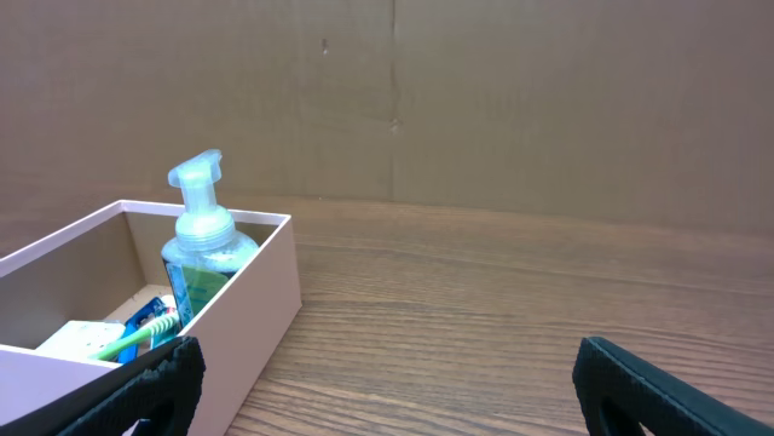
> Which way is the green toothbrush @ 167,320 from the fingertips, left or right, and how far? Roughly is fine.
Left by 18 centimeters.
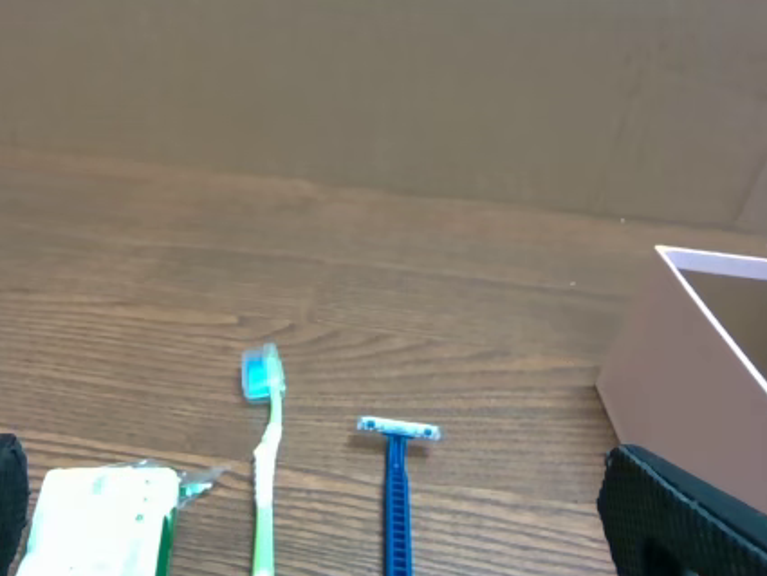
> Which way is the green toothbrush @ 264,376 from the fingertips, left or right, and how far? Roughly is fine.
Left by 3 centimeters.
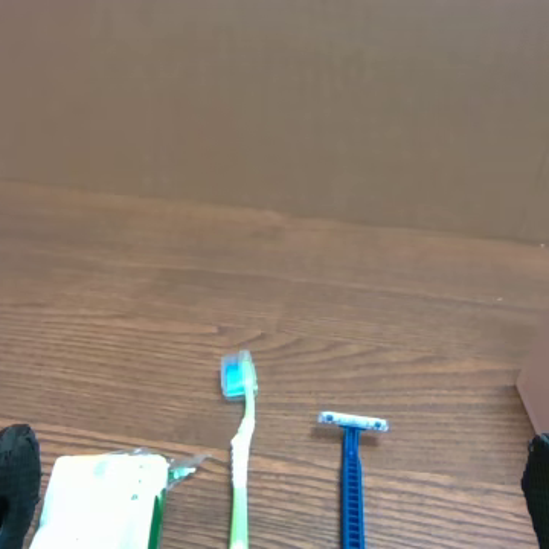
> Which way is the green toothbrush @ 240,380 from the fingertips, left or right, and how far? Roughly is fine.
Left by 3 centimeters.
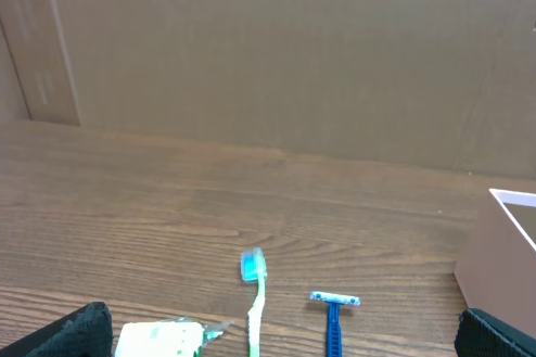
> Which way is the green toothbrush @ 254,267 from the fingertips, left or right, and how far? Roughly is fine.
Left by 3 centimeters.
